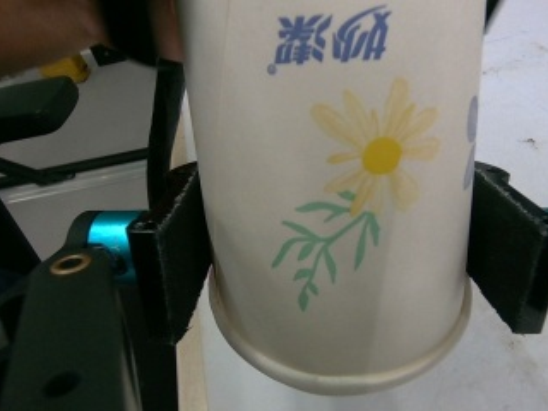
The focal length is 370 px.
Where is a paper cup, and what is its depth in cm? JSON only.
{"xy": [334, 83], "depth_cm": 6.4}
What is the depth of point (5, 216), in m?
0.41
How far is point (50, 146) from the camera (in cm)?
165.9
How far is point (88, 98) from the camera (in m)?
1.99
